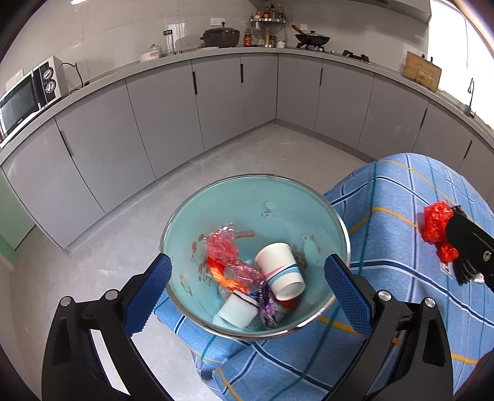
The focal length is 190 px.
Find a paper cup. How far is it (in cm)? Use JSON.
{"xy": [275, 259], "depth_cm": 30.5}
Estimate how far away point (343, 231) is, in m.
0.206
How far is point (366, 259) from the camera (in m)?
0.187
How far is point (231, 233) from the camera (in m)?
0.303
